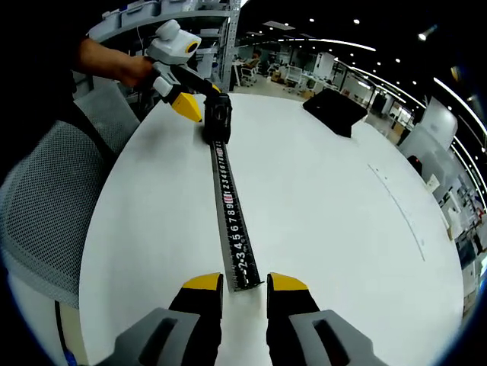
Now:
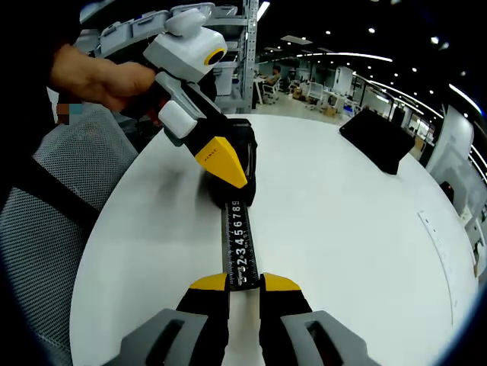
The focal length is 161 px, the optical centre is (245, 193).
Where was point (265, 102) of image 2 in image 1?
[243, 84]
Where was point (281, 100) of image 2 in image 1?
[259, 82]
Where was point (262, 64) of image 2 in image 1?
[243, 47]
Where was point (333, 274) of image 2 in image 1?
[283, 178]
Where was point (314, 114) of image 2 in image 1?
[292, 96]
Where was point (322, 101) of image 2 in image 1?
[300, 84]
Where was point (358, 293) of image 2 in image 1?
[303, 193]
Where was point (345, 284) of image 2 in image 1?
[292, 185]
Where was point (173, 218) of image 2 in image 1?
[177, 152]
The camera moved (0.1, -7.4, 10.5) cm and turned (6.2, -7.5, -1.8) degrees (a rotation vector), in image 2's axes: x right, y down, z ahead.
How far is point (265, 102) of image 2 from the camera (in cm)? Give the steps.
Match in image 1: (243, 84)
Lens distortion: too large to triangulate
Depth ~ 371.7 cm
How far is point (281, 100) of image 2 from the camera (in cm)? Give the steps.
Match in image 1: (259, 82)
Lens distortion: too large to triangulate
Depth ~ 406.6 cm
